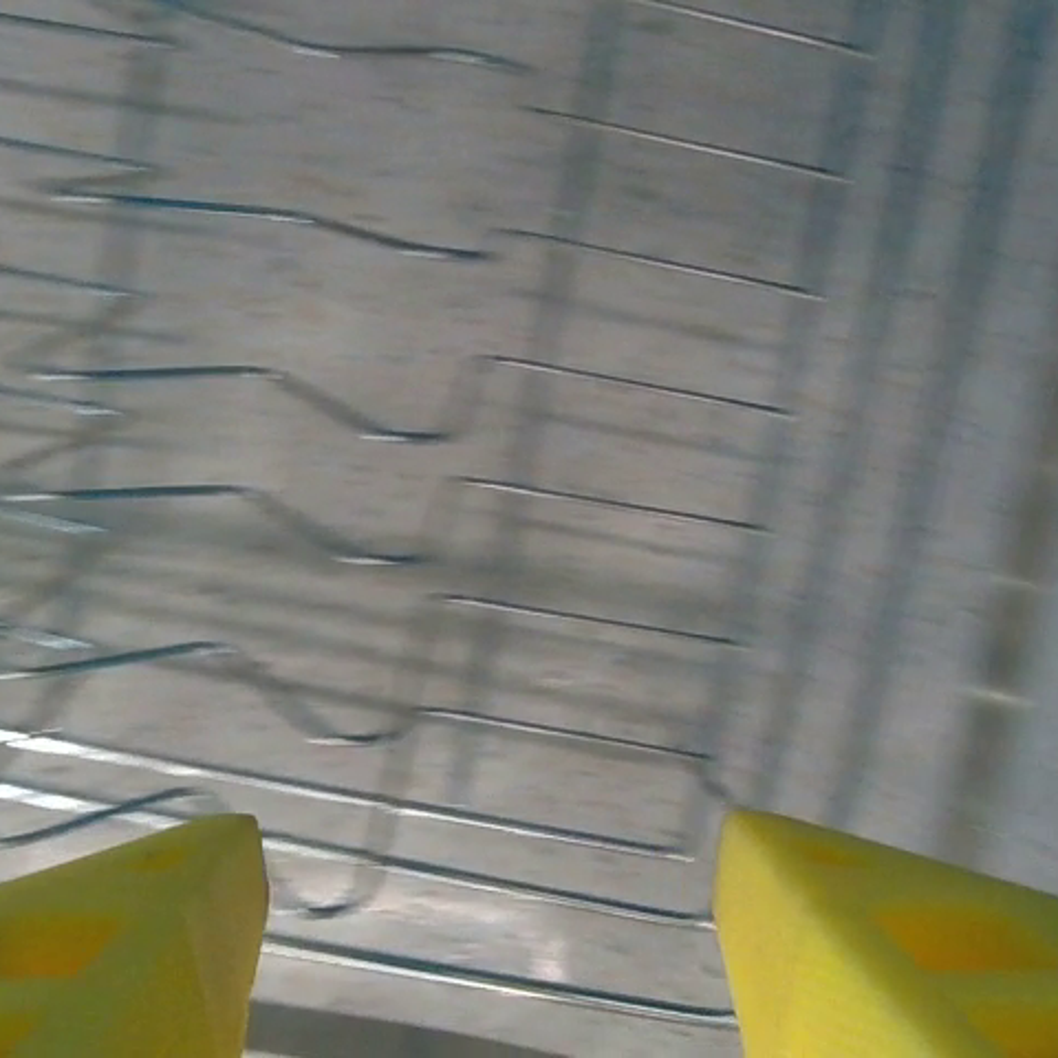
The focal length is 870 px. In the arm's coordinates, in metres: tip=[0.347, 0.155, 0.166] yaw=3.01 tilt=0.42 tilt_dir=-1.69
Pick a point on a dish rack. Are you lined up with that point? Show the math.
Dish rack: pixel (393, 490)
Going straight down, the gripper lands at: (490, 636)
Offset right in the image ≈ -0.028 m
Offset up in the image ≈ 0.042 m
Image right, in the arm's axes = (cos(yaw), sin(yaw)) = (cos(3.01), sin(3.01)) = (-0.991, 0.131)
Image up, in the arm's axes = (-sin(yaw), cos(yaw)) = (-0.131, -0.991)
Move = offset right × image right + offset up × image up = -0.028 × (-0.991, 0.131) + 0.042 × (-0.131, -0.991) = (0.022, -0.045) m
New position = tip + move = (0.347, 0.155) + (0.022, -0.045) = (0.369, 0.110) m
Length of the move = √(0.022² + (-0.045)²) = 0.050 m
Lined up (within 0.02 m)? 0.050 ≥ 0.02, so no
